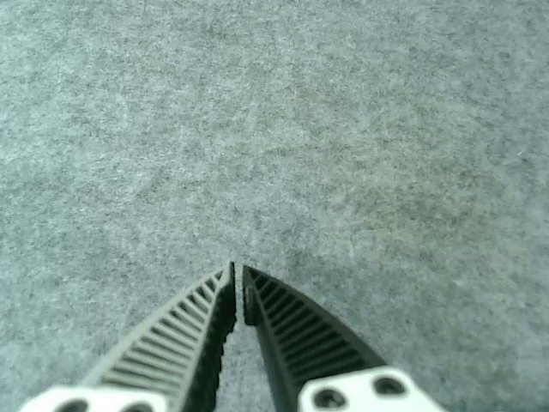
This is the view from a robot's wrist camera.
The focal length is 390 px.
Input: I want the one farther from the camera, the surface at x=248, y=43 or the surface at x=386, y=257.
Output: The surface at x=248, y=43
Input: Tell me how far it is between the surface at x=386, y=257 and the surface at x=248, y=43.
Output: 5.2 in
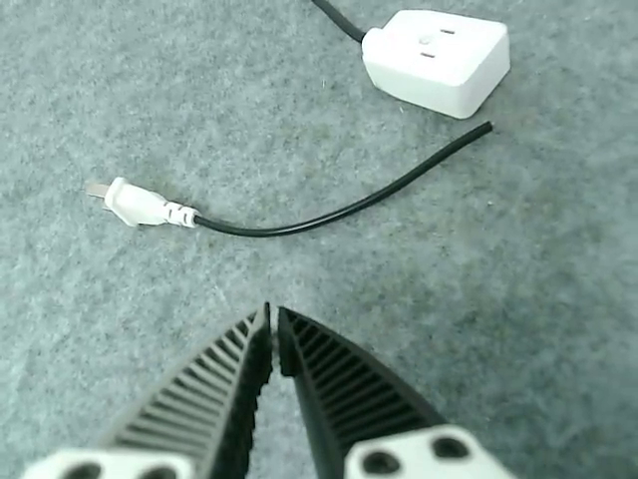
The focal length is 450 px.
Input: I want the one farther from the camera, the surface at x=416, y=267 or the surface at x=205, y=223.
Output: The surface at x=205, y=223
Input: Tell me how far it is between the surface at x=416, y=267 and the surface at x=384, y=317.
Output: 0.8 in
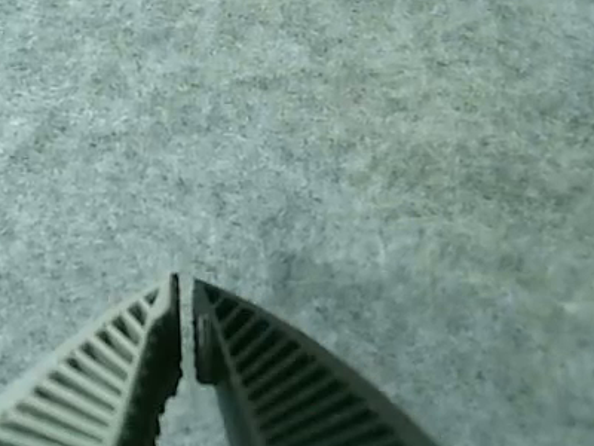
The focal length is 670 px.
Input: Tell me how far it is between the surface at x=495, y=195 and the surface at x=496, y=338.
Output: 1.5 in
